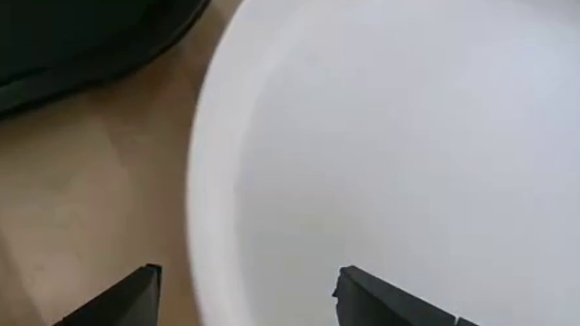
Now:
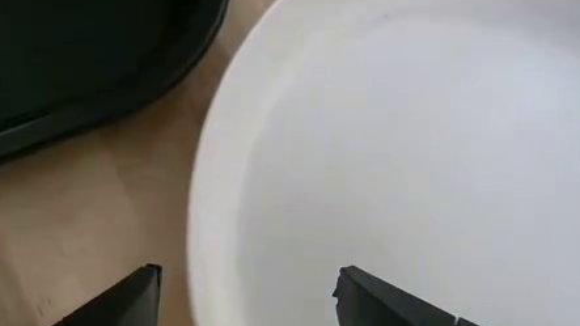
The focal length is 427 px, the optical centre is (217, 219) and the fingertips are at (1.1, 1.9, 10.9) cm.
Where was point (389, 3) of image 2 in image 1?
out of view
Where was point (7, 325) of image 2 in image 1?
[3, 302]
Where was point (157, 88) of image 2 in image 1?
[144, 54]
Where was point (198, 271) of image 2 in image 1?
[199, 259]
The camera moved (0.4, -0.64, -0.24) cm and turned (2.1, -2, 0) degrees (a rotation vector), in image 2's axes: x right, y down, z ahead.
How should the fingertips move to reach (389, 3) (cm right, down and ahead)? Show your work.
In image 1: out of view, so can't triangulate
Depth ≈ 19.3 cm
Right of the camera ≈ 7.9 cm
Down from the camera ≈ -9.9 cm
From the fingertips = (right, down, depth) - fingertips = (7.9, -9.9, 19.3) - (1.1, 1.9, 10.9) = (6.8, -11.8, 8.4) cm
Between the fingers? no
